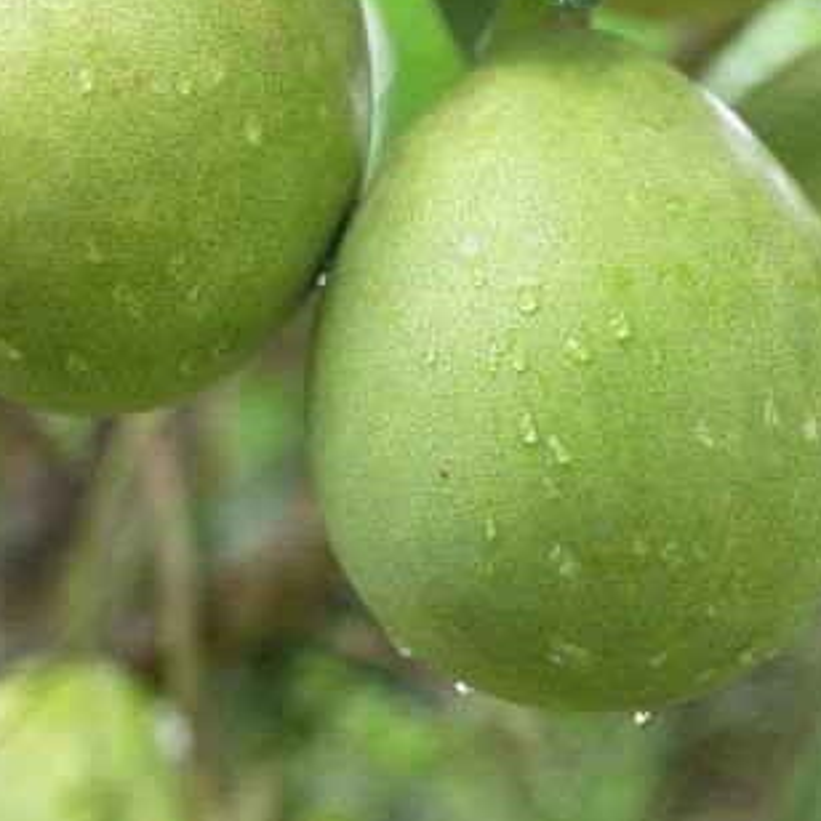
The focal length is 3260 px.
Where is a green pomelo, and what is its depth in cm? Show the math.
Location: (590, 385)
Opposite edges: (558, 33), (622, 705)
Size in the image = √((622 - 558)² + (705 - 33)²) = 675 px
Actual size ≈ 16.0 cm
Distance from the camera = focal length · actual size / size in the image = 3260 · 16.0 / 675 = 77.3 cm
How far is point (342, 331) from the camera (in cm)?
79.4
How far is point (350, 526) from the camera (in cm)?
79.1
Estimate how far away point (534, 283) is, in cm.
76.4
